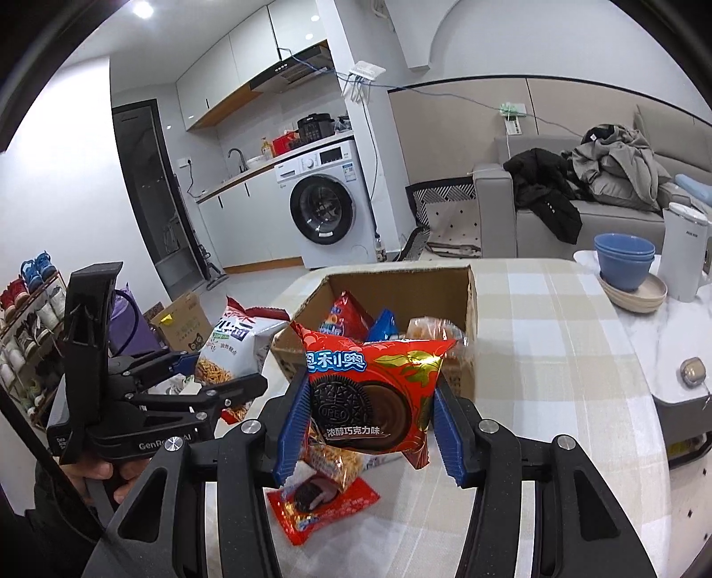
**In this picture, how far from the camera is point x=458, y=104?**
160.9 centimetres.

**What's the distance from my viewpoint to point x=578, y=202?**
121.6 centimetres.

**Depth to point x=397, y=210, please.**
190.9 centimetres.

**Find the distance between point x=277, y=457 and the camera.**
6.7 centimetres.

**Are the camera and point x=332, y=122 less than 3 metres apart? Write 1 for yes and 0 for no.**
1

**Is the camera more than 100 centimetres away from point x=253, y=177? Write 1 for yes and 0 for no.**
1

